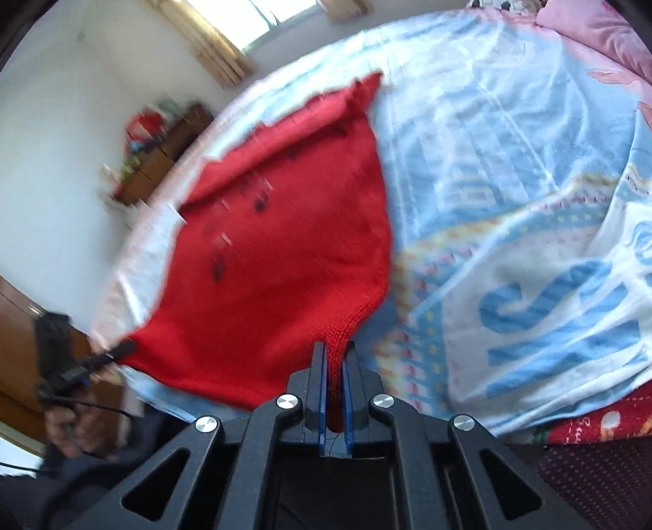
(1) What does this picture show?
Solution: A black gripper holds part of a red knitted garment spread on a bed with blue-and-white patterned bedding, while a person's hand and another black device are visible at the lower left.
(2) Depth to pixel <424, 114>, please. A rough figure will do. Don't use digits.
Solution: twenty-five centimetres
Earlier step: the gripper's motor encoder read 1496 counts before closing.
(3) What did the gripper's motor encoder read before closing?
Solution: 1496 counts
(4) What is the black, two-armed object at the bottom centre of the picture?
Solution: It is the gripper.
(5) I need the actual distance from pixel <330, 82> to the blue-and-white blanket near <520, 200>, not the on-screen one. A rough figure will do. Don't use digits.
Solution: fifty-three centimetres
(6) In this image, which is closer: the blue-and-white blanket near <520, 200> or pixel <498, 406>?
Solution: pixel <498, 406>
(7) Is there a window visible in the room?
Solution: Yes, near the top.
